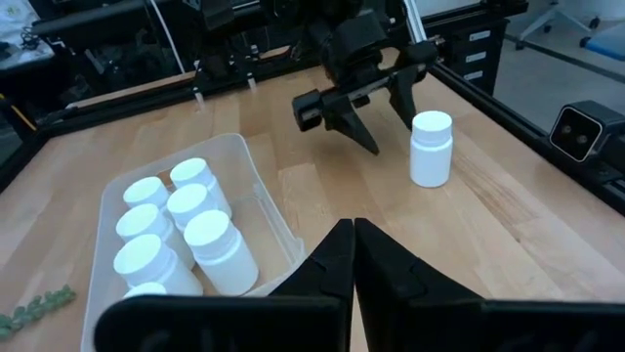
In a mirror-image copy of the picture, is the sprig farther right than the bottle @ (433, 138)?
yes
If a sheet were pulled sideways across the picture so it covered the sprig before the bottle @ (433, 138), which side would it come from, right or left?
left
